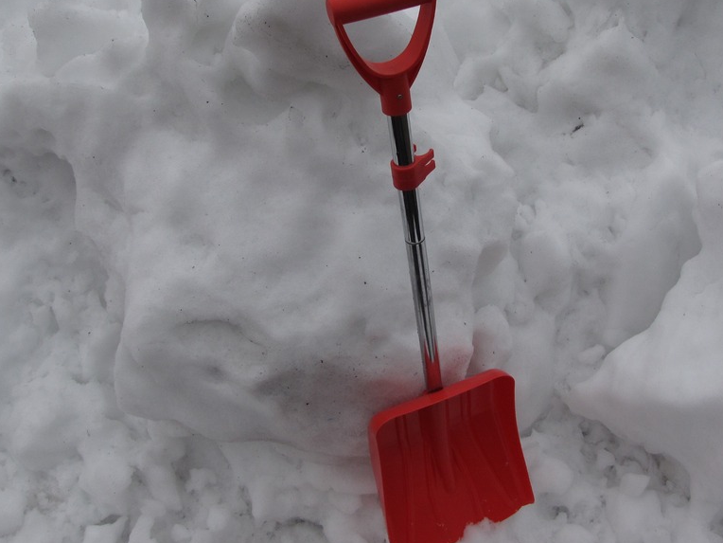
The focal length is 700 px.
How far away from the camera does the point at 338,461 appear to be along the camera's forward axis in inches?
57.0

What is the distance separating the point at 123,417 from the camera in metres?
1.52

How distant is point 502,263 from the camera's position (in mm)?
1479

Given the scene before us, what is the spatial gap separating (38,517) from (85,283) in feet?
1.61

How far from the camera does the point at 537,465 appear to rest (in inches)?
58.0

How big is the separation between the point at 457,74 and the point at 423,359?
77 centimetres

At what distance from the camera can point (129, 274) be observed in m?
1.36

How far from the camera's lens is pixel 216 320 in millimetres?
1319

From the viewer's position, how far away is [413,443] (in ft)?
4.56

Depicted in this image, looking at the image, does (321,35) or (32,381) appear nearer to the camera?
(321,35)

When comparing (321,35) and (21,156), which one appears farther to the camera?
(21,156)

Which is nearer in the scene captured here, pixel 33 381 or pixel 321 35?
pixel 321 35

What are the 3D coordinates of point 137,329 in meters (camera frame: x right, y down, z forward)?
(-0.41, 0.10, 1.30)

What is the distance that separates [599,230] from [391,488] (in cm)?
72

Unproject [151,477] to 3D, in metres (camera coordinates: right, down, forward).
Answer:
(-0.43, 0.42, 1.47)

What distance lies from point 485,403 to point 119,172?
0.86 meters

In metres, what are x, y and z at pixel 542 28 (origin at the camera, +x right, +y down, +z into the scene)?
(0.44, -0.58, 1.65)

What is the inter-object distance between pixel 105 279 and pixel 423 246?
80 centimetres

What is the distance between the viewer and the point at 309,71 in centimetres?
126

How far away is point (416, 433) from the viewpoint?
1.38 meters

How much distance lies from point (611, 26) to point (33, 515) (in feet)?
5.40
